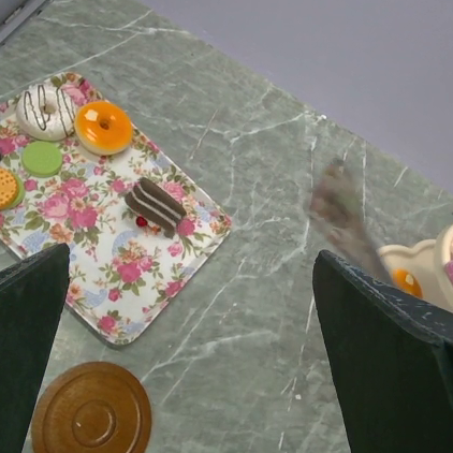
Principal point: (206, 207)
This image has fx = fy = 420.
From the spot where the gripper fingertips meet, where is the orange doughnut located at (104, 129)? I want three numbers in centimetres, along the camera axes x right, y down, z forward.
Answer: (-11.6, -11.1, 35.2)
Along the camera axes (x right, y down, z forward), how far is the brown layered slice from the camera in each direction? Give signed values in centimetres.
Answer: (-6.8, -1.0, 48.3)
